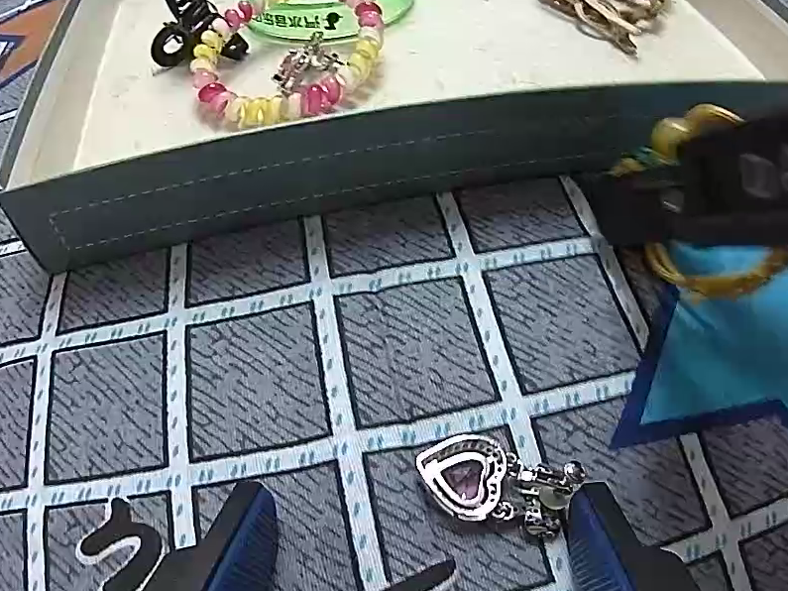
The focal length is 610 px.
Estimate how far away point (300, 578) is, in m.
0.118
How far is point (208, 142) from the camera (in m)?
0.137
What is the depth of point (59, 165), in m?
0.173
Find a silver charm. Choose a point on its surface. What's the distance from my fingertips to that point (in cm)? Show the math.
Where the fingertips would meet: pixel (420, 496), depth ≈ 13.1 cm
Silver charm: pixel (472, 479), depth ≈ 13.0 cm
Forward = object depth − fingertip depth = 13.0 − 13.1 = -0.1 cm
Right of the fingertips ≈ 1.1 cm
Down from the fingertips ≈ -0.4 cm
Distance = √(forward² + right² + down²) = √((-0.1)² + 1.1² + (-0.4)²) = 1.2 cm
